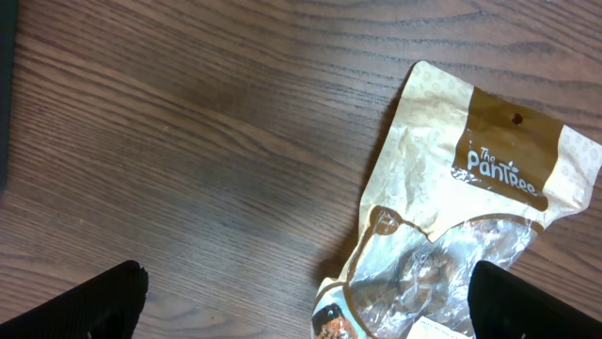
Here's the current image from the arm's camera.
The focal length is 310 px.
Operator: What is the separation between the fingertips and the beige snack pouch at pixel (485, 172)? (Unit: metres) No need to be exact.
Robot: 0.16 m
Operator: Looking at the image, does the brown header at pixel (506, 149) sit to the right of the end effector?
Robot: Yes
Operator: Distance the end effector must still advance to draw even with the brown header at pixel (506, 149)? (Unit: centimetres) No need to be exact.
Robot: 11 cm
